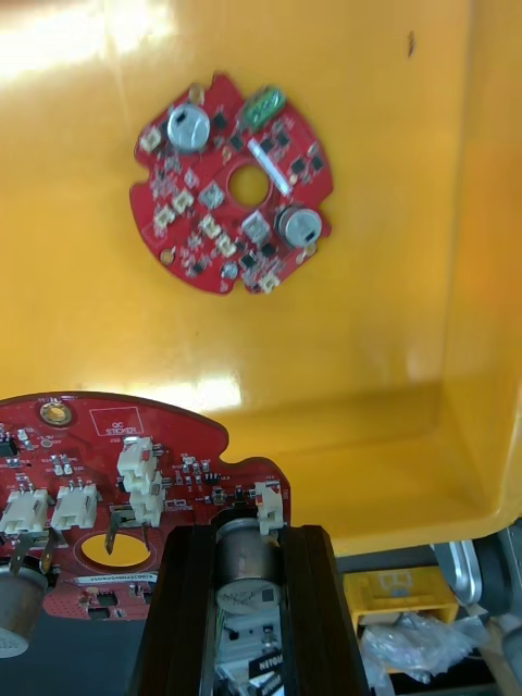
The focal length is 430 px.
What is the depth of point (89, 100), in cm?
17.9
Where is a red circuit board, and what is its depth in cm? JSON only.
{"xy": [287, 144], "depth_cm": 18.8}
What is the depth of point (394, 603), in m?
1.628
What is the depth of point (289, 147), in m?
0.189
